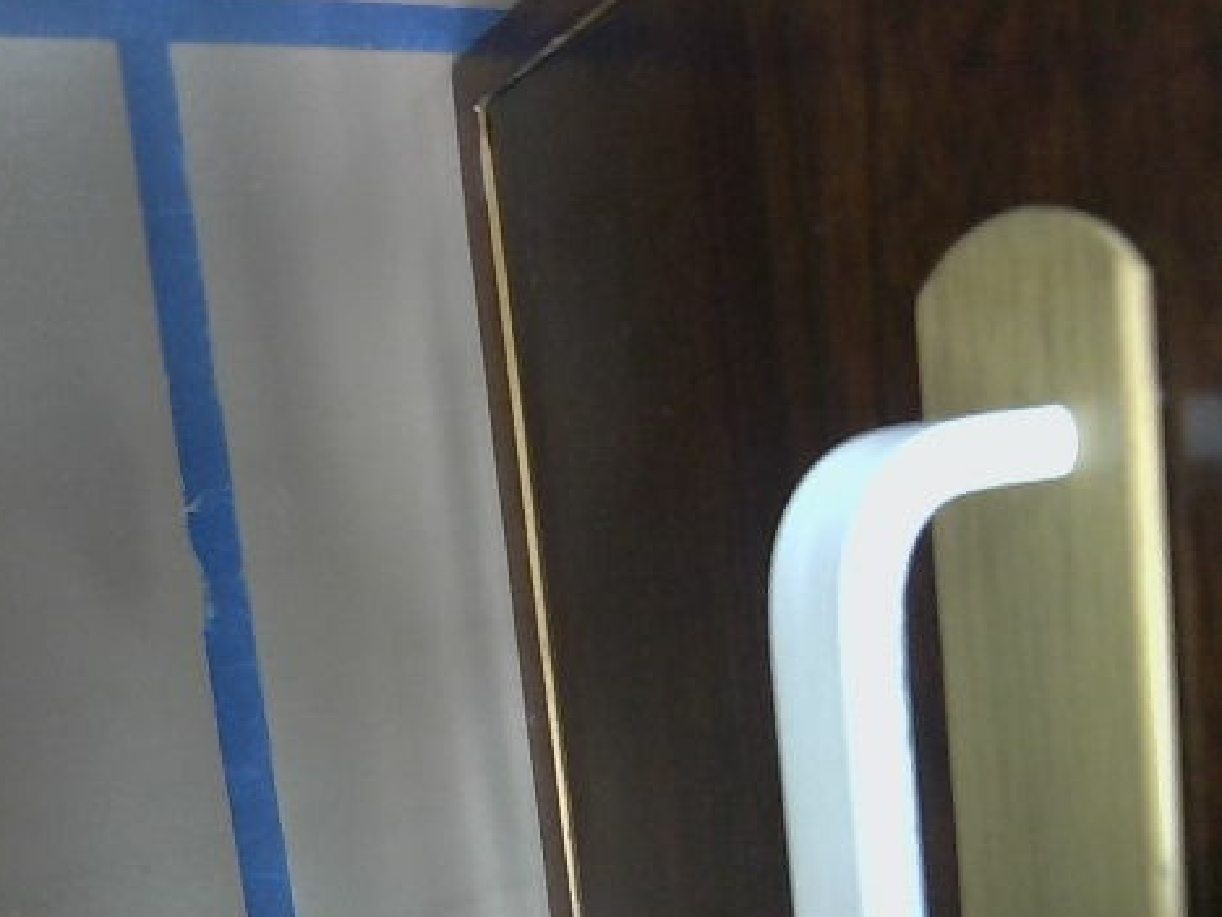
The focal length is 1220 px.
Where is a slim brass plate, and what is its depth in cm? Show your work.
Location: (1037, 301)
Endpoints: (947, 694), (1174, 677)
Size in the image = √((1174 - 947)² + (694 - 677)²) = 228 px
Real size ≈ 2.7 cm
Distance = focal length × real size / size in the image = 1220 × 2.7 / 228 = 14.4 cm
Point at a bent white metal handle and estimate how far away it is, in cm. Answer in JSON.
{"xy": [857, 515], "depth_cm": 12.6}
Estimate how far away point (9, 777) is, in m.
0.244
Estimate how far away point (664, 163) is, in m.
0.205
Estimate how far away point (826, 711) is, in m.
0.129
